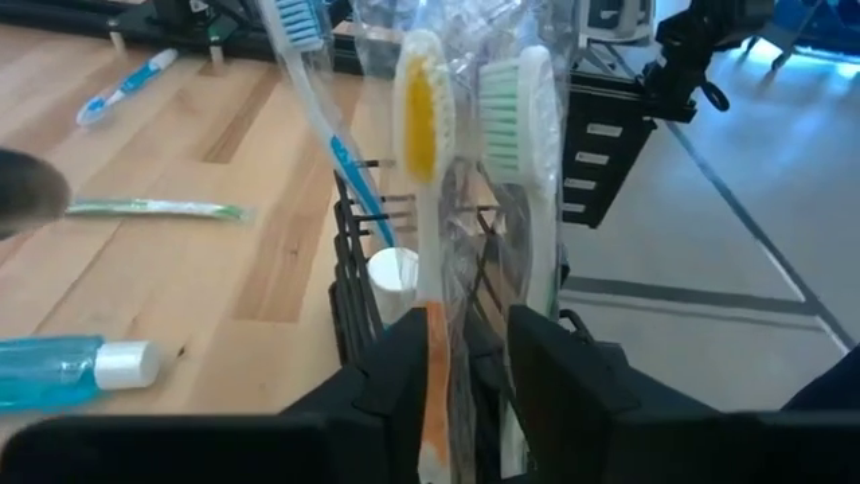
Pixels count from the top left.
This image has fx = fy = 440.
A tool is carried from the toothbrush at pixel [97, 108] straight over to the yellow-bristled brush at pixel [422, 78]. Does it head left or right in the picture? Right.
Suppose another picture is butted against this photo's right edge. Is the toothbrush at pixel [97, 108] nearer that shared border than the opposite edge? No.
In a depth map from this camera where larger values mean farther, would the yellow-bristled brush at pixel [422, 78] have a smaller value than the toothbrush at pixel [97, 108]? Yes.
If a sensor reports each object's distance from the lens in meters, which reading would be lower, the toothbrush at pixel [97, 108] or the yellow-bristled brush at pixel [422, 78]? The yellow-bristled brush.
